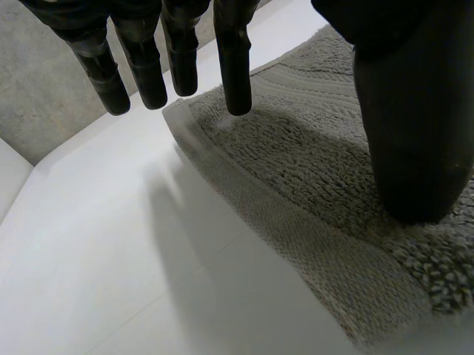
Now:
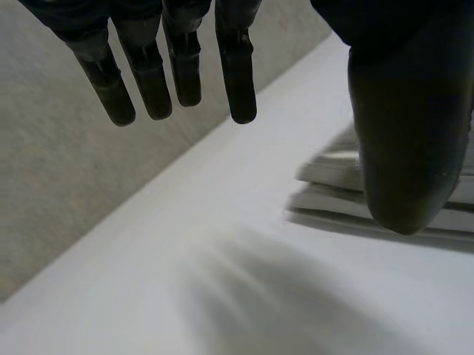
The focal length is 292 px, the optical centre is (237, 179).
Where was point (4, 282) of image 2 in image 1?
[57, 126]
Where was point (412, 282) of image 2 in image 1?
out of view
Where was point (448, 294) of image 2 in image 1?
out of view
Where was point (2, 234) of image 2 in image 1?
[54, 74]
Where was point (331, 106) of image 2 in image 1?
out of view
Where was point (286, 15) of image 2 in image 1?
out of view
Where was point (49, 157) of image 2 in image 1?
out of view
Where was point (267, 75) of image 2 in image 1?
out of view
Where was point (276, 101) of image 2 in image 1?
out of view
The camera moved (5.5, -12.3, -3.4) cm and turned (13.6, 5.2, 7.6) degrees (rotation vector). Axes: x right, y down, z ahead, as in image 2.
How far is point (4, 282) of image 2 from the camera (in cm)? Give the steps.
Same point in image 1: (57, 126)
Lens distortion: small
With the camera's turn undone = (57, 126) rotated by (-13.6, -5.2, -7.6) degrees = (18, 222)
Parallax in y = 222 − 282 = -60 px
Pixels from centre = 222 − 179 = 43 px
Depth = (focal length × move down − pixels from centre × move ahead) / parallax = (292 × (-12.3) − 43 × (-3.4)) / (-60) = (-3591.6 − (-146.2)) / (-60) = -3445.4 / (-60) = 57.4 cm
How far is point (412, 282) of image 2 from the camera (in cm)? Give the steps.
Same point in image 1: out of view, so can't triangulate
Estimated depth ≈ 18.2 cm
